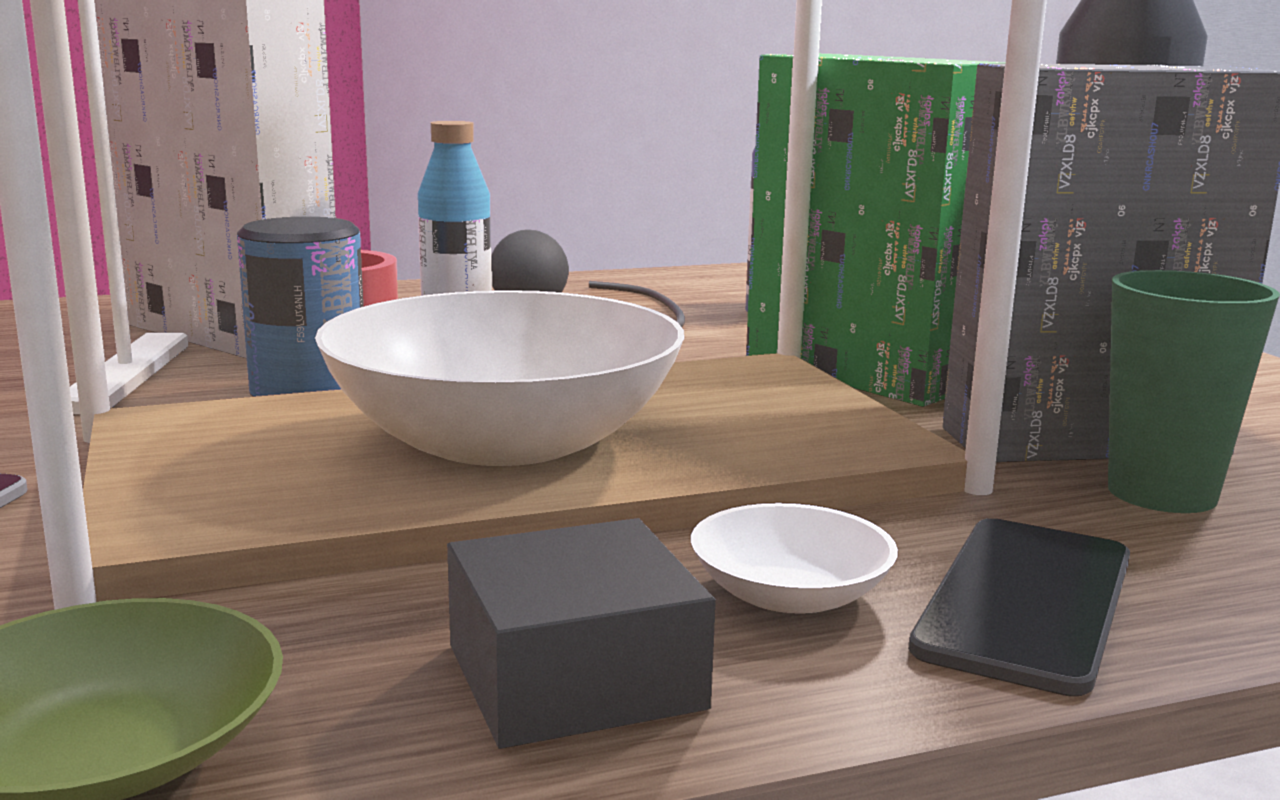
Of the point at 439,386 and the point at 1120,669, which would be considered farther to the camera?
the point at 439,386

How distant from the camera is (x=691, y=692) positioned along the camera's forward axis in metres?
0.447

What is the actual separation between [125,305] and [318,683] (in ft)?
1.461

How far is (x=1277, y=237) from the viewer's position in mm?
2622

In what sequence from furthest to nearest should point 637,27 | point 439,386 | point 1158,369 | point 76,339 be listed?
1. point 637,27
2. point 76,339
3. point 1158,369
4. point 439,386

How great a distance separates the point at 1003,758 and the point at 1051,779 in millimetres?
26

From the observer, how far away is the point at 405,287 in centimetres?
111.9

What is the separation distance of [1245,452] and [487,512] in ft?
1.489

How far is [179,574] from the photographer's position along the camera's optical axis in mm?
531

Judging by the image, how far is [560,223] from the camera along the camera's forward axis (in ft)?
12.664

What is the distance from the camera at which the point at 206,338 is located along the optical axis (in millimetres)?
910

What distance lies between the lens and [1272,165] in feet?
2.219

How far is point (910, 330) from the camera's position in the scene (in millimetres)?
801

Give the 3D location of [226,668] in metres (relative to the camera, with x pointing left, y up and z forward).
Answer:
(0.149, -0.097, 0.450)

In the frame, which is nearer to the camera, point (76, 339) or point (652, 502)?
point (652, 502)

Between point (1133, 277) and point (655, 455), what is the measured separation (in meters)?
0.271

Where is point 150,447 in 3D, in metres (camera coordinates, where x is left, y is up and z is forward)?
(0.258, -0.025, 0.657)

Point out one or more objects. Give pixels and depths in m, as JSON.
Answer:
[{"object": "phone", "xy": [1025, 607], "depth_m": 0.518}, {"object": "box", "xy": [578, 630], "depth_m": 0.423}]
